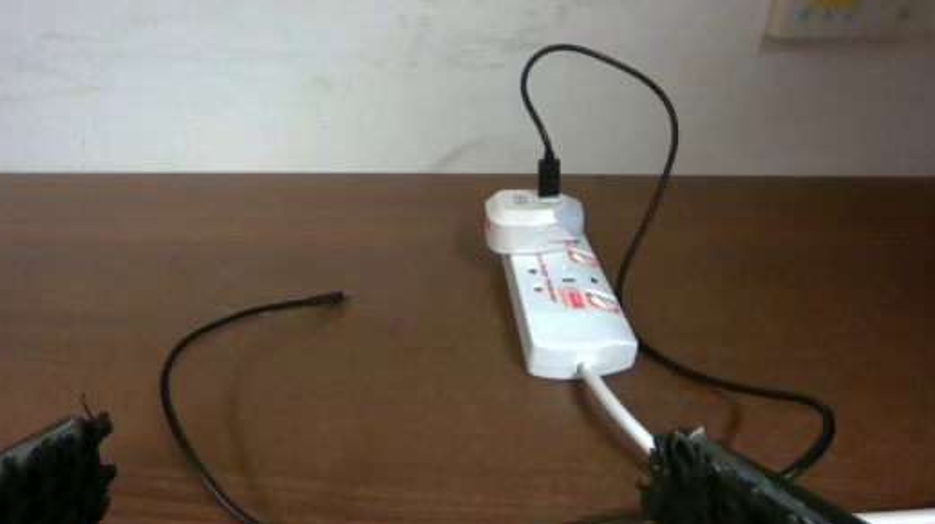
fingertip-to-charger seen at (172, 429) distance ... 0.262m
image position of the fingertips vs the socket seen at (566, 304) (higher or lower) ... lower
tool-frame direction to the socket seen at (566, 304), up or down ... down
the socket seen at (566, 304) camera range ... 0.370m
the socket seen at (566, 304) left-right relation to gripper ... right
